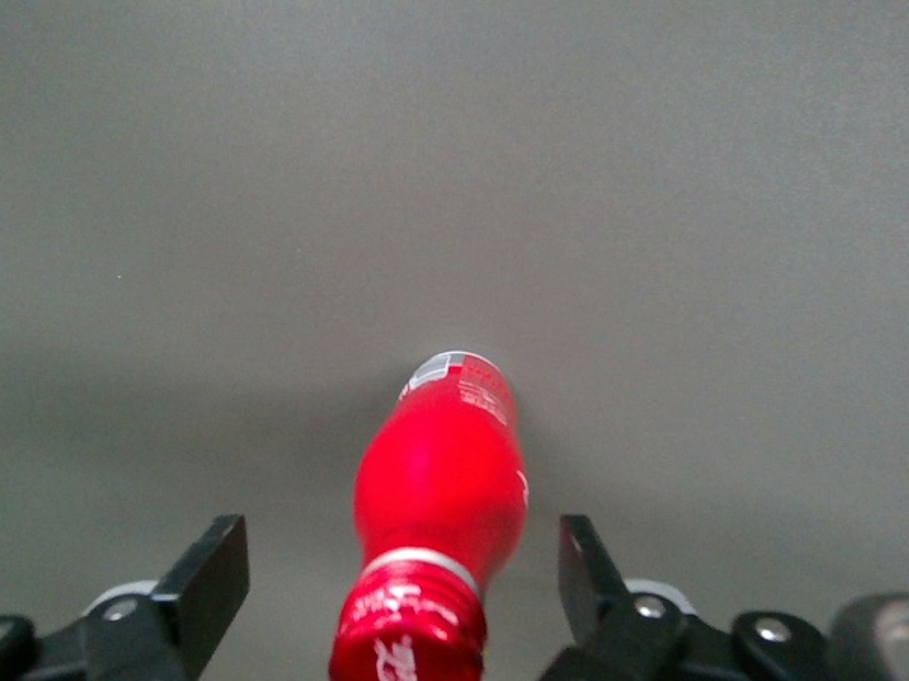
- What would it take, sideways and vertically, for the arm to point at the coke bottle?
- right 1.2cm, up 1.6cm
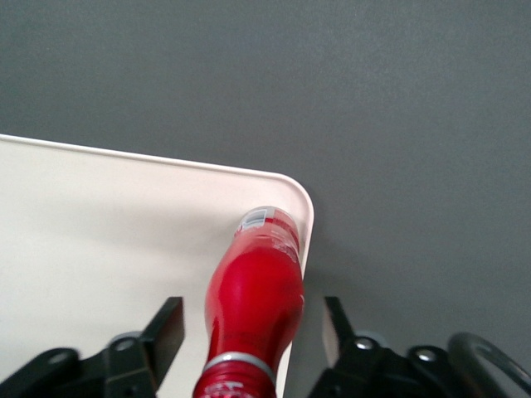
- What would it take, sideways and vertically, for the arm to point at the coke bottle?
- right 0.5cm, up 2.0cm
